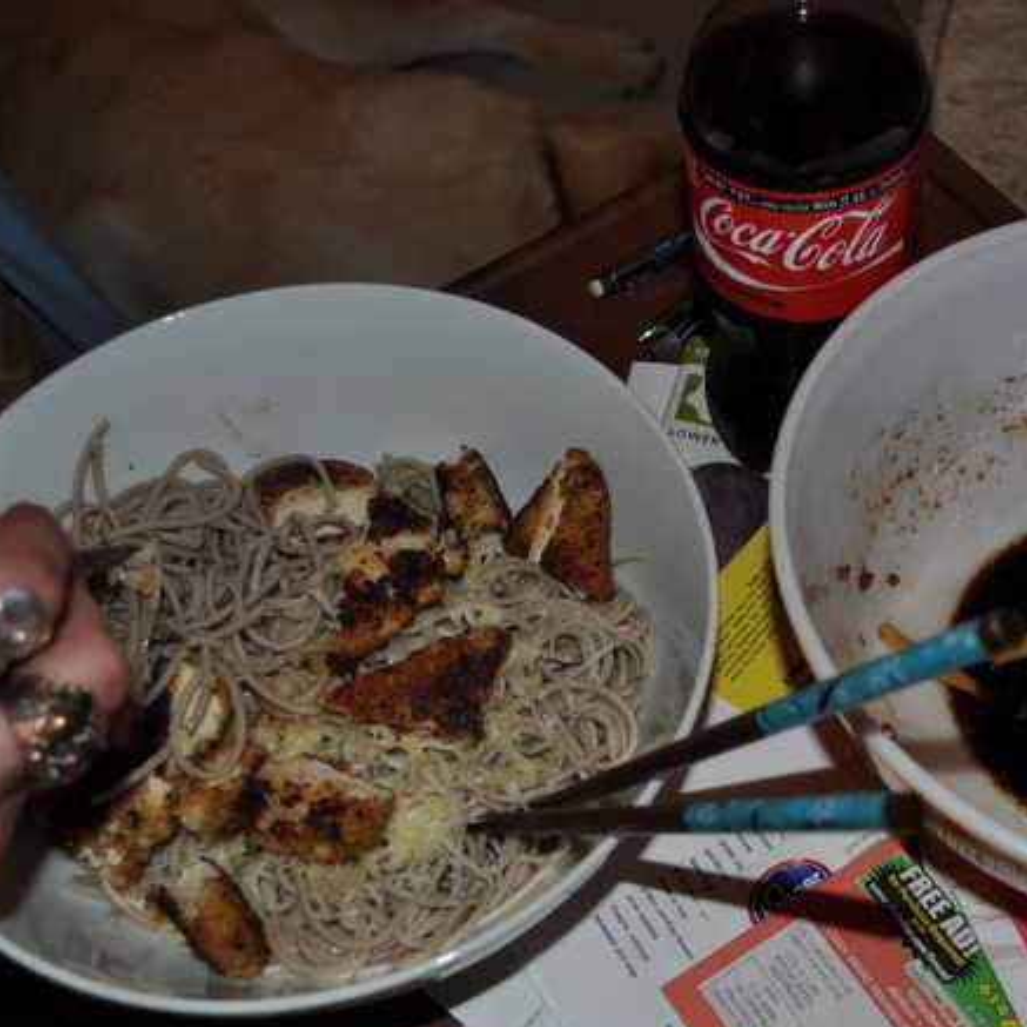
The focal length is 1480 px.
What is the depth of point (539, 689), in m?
0.564
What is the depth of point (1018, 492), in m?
0.591
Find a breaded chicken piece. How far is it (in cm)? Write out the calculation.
Pixel: (431, 687)
Edges: (323, 708), (506, 661)
Size in pixels = sqrt((506 - 323)^2 + (708 - 661)^2) = 189 px
Actual size ≈ 6.8 cm
Distance from the camera = focal length * actual size / size in pixels = 1480 * 6.8 / 189 = 53.2 cm
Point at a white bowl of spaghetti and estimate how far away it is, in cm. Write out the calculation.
Pixel: (294, 631)
Edges: (189, 1011), (471, 306)
Size in pixels = sqrt((471 - 189)^2 + (1011 - 306)^2) = 759 px
Actual size ≈ 28.5 cm
Distance from the camera = focal length * actual size / size in pixels = 1480 * 28.5 / 759 = 55.6 cm
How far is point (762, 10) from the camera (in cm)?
53.2
